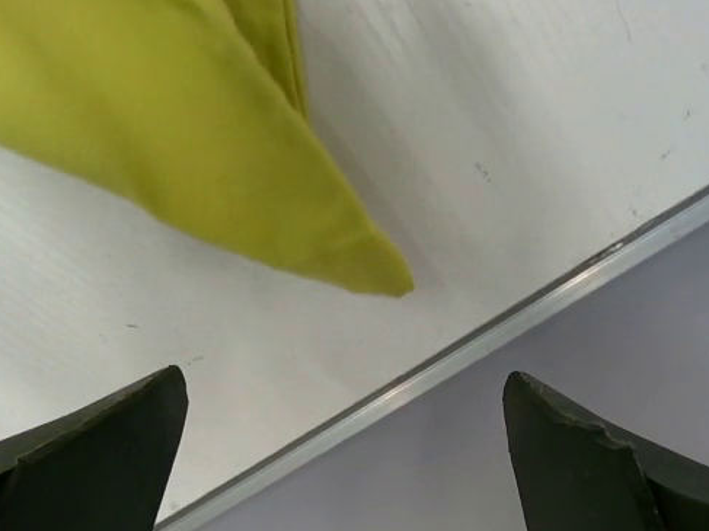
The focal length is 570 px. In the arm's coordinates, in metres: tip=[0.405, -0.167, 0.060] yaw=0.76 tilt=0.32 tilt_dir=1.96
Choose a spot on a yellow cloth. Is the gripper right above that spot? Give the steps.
Yellow cloth: at (144, 79)
Where the gripper would land: (332, 293)
Gap right in the picture ≈ -0.046 m
Gap up in the picture ≈ 0.068 m
Picture right, in the arm's axes = (cos(yaw), sin(yaw)) = (cos(0.76), sin(0.76)) = (0.725, 0.689)
Picture up, in the arm's axes = (-sin(yaw), cos(yaw)) = (-0.689, 0.725)
Move = gap right * picture right + gap up * picture up = -0.046 * (0.725, 0.689) + 0.068 * (-0.689, 0.725) = (-0.080, 0.018) m
New position = tip + move = (0.405, -0.167) + (-0.080, 0.018) = (0.325, -0.149) m
Distance to move = sqrt((-0.080)^2 + 0.018^2) = 0.082 m
Lined up (within 0.02 m)? 0.082 >= 0.02, so no
